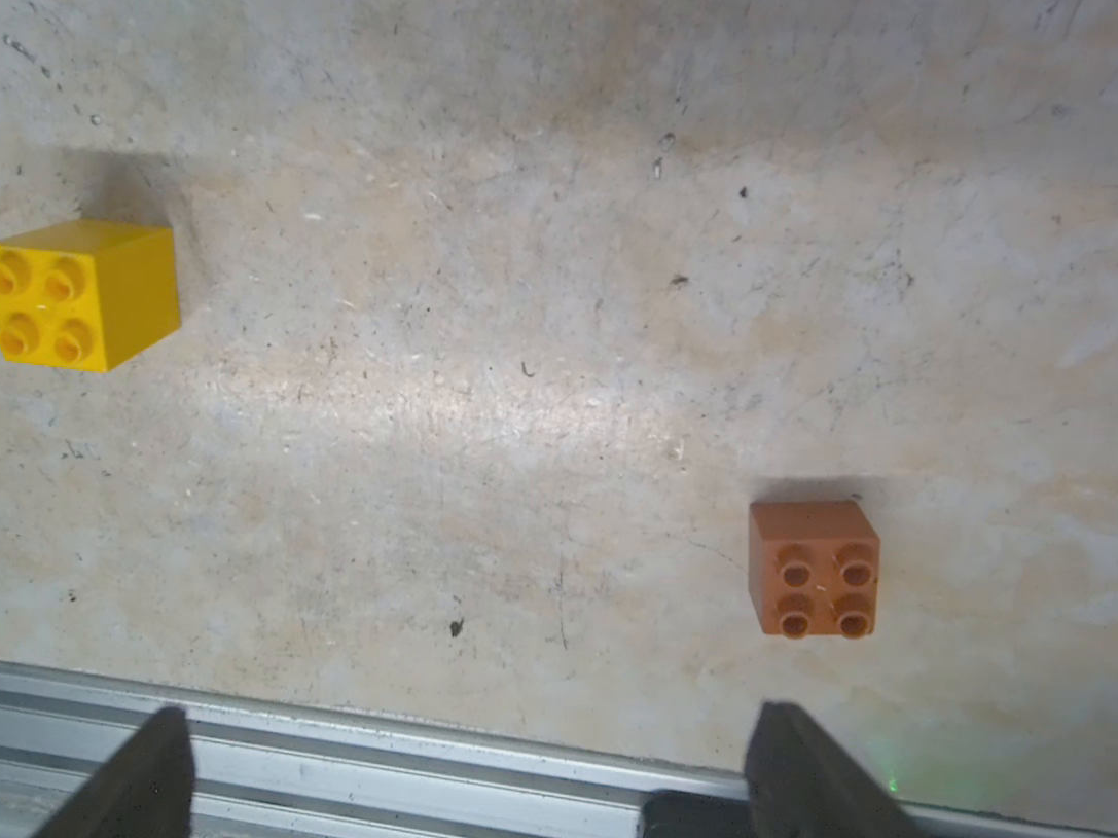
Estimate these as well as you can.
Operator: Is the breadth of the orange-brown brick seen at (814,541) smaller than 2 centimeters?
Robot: No.
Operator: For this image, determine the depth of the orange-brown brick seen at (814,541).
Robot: 19.9 centimeters.
